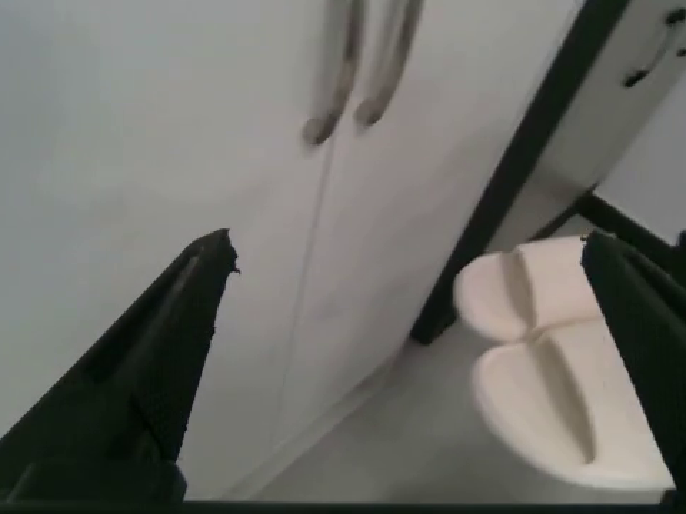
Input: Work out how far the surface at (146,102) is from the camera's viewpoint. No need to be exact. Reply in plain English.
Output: Approximately 210mm.
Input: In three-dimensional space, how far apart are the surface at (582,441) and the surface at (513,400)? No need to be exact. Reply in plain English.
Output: Best guess: 44mm.
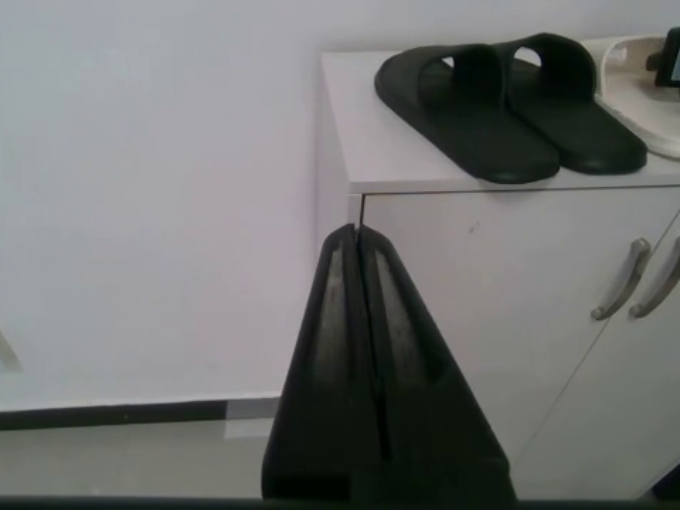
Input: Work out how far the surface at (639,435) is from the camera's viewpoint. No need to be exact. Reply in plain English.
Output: Approximately 552mm.
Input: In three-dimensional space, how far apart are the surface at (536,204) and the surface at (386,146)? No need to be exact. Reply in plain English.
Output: Best guess: 102mm.
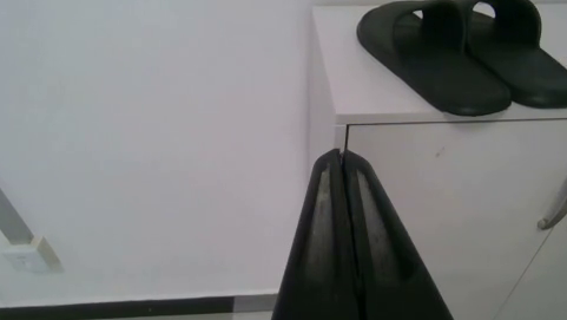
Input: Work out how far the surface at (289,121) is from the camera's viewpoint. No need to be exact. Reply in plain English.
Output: Approximately 551mm.
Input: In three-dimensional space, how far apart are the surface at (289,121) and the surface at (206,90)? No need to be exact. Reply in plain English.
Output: Best guess: 119mm.
